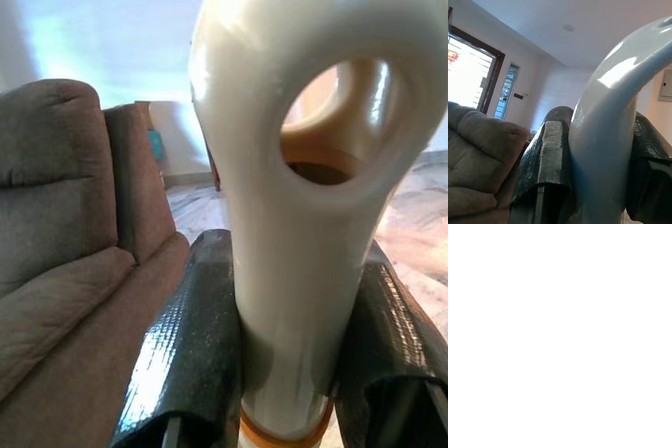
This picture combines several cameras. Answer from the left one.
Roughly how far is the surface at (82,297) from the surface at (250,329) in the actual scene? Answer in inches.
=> Around 30.9 in, point to point.
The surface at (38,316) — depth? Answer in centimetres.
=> 75.4 cm, roughly.
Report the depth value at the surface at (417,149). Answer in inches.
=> It's roughly 2.6 in from the lens.
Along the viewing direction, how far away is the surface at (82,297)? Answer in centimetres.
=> It's 78.5 cm away.
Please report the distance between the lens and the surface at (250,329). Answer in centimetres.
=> The surface at (250,329) sits about 6.5 cm away.
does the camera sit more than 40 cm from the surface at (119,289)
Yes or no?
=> yes
